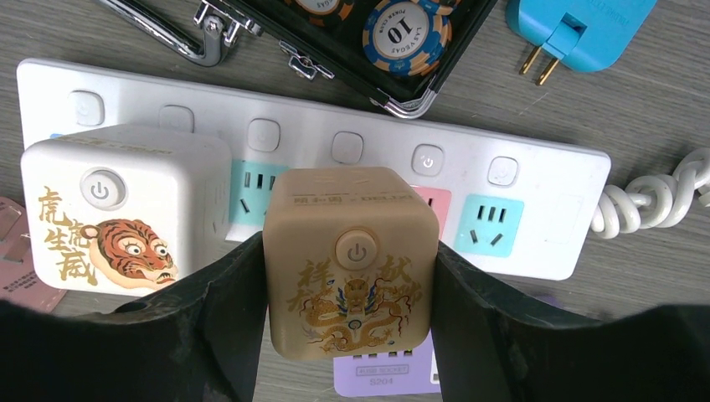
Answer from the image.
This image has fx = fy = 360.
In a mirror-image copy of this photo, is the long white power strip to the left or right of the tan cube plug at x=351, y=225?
left
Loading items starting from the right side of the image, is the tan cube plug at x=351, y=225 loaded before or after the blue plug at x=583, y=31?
after
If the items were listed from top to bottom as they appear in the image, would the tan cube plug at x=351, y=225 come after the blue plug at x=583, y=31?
yes
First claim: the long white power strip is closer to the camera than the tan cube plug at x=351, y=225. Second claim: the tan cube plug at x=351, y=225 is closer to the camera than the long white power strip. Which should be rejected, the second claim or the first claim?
the first claim
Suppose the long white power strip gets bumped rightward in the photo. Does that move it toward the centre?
no
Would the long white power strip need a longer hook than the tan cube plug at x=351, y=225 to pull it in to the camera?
yes
